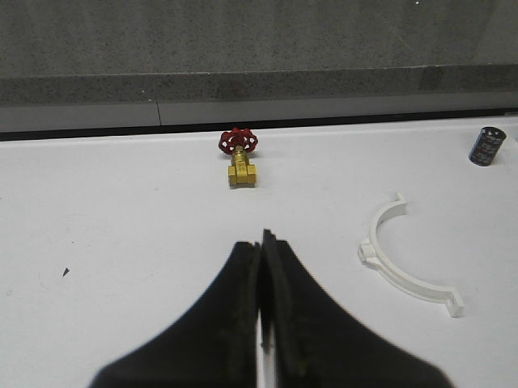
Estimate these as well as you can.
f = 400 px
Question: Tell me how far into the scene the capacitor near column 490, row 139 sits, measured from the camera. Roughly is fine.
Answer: 511 mm.

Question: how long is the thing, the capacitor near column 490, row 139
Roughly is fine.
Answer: 52 mm.

